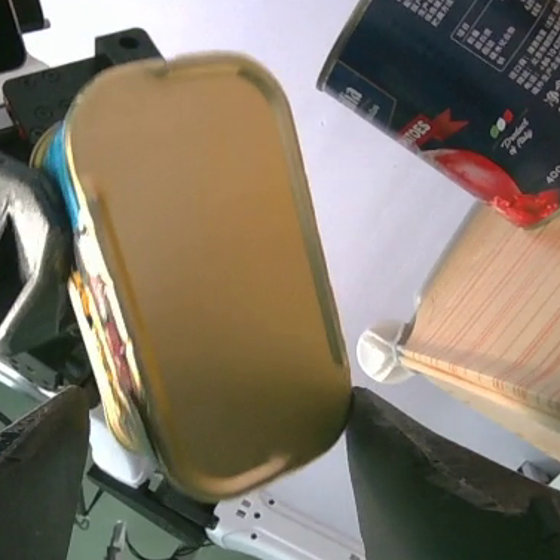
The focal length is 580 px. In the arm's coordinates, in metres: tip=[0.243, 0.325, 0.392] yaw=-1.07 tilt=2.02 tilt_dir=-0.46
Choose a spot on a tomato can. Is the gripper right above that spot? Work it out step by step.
Tomato can: pixel (482, 73)
Going straight down, the gripper lands at: (217, 399)
Error right in the image ≈ 0.147 m
Error up in the image ≈ 0.037 m
Image right, in the arm's axes = (cos(yaw), sin(yaw)) = (cos(-1.07), sin(-1.07)) = (0.480, -0.877)
Image up, in the arm's axes = (-sin(yaw), cos(yaw)) = (0.877, 0.480)
Move = error right × image right + error up × image up = 0.147 × (0.480, -0.877) + 0.037 × (0.877, 0.480) = (0.103, -0.111) m
Goal = tip + move = (0.243, 0.325) + (0.103, -0.111) = (0.346, 0.214) m
Length of the move = √(0.103² + (-0.111)²) = 0.151 m
Lined up (within 0.02 m)? 0.151 ≥ 0.02, so no
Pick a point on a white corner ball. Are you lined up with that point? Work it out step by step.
White corner ball: pixel (376, 349)
Going straight down, the gripper lands at: (217, 399)
Error right in the image ≈ 0.070 m
Error up in the image ≈ 0.157 m
Image right, in the arm's axes = (cos(yaw), sin(yaw)) = (cos(-1.07), sin(-1.07)) = (0.480, -0.877)
Image up, in the arm's axes = (-sin(yaw), cos(yaw)) = (0.877, 0.480)
Move = error right × image right + error up × image up = 0.070 × (0.480, -0.877) + 0.157 × (0.877, 0.480) = (0.171, 0.014) m
Goal = tip + move = (0.243, 0.325) + (0.171, 0.014) = (0.414, 0.339) m
Length of the move = √(0.171² + 0.014²) = 0.172 m
Lined up (within 0.02 m)? 0.172 ≥ 0.02, so no
